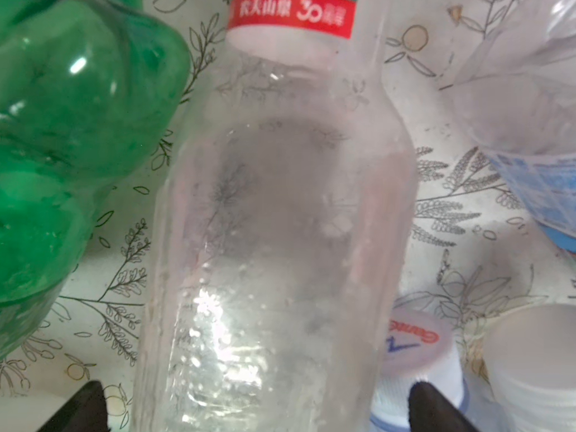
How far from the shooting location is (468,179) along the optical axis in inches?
5.61

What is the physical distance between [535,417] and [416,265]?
0.175 feet

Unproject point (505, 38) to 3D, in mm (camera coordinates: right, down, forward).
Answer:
(73, -56, 129)

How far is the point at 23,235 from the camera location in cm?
8.2

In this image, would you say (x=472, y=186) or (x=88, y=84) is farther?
(x=472, y=186)

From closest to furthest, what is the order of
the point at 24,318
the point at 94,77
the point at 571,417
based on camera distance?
the point at 94,77 < the point at 24,318 < the point at 571,417

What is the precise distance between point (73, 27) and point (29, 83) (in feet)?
0.04

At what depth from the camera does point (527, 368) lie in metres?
0.13

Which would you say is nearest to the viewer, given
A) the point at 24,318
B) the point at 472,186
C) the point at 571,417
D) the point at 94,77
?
the point at 94,77

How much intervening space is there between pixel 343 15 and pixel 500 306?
0.418 ft

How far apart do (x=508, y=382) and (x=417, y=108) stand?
88 millimetres

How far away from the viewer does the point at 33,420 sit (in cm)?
11.8

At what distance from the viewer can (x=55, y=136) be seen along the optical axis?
0.234ft

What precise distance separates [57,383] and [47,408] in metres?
0.03

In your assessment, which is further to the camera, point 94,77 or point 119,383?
point 119,383

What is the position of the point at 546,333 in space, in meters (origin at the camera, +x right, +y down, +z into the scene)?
(0.083, 0.035, 0.131)

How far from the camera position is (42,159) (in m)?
0.07

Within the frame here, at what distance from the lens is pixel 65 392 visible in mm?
150

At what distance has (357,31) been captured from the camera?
84 mm

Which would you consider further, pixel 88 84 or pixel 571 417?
pixel 571 417

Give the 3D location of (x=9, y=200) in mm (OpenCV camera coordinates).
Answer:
(-60, -3, 76)

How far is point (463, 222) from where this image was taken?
0.15 metres

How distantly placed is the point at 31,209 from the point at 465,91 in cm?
13.5
